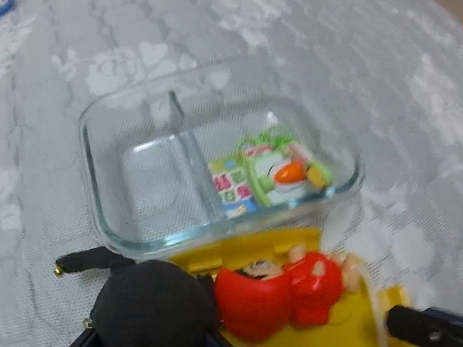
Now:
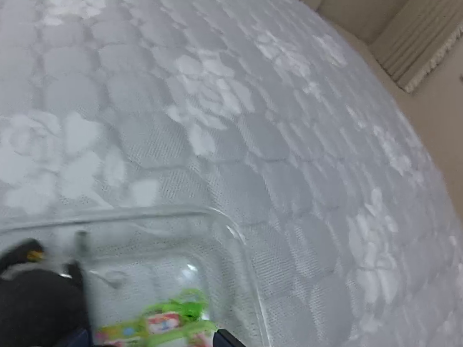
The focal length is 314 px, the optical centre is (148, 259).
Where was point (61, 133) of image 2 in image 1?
[138, 56]
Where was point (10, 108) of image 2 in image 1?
[89, 53]
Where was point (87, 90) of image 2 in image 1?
[149, 26]
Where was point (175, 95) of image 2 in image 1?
[221, 14]
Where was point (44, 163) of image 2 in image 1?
[130, 76]
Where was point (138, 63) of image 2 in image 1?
[183, 1]
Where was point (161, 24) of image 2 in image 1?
out of view
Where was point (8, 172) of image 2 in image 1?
[102, 88]
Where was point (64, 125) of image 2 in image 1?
[138, 51]
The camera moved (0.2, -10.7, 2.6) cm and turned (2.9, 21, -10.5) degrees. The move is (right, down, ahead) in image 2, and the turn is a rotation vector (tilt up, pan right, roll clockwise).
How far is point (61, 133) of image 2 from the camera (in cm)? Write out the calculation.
Match in image 1: (138, 56)
Lens distortion: too large to triangulate
Estimated depth ≈ 27.3 cm
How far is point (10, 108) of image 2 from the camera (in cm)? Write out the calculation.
Match in image 1: (89, 53)
Lens distortion: too large to triangulate
Estimated depth ≈ 27.1 cm
